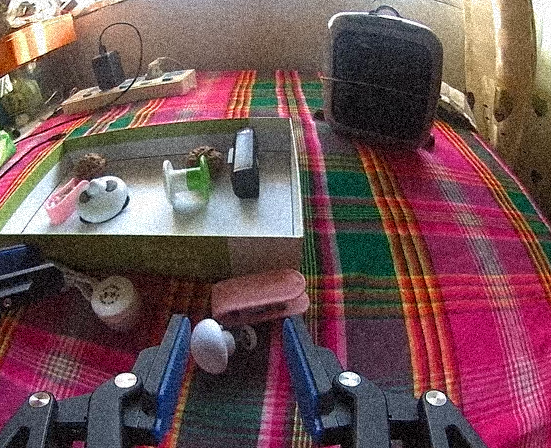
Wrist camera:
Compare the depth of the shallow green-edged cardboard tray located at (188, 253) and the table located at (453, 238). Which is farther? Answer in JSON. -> {"result": "table"}
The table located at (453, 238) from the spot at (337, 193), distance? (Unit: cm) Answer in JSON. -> {"result_cm": 9.9}
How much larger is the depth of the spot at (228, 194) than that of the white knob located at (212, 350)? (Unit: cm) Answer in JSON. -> {"result_cm": 10.8}
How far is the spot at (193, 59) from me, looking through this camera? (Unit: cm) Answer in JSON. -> {"result_cm": 55.8}
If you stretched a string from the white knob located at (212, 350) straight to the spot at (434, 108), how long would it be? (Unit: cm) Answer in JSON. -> {"result_cm": 27.7}
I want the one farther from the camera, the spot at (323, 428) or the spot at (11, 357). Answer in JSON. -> {"result": "spot at (11, 357)"}
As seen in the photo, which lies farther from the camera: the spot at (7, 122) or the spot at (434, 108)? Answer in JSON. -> {"result": "spot at (7, 122)"}
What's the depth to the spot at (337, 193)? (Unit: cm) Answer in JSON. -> {"result_cm": 23.1}
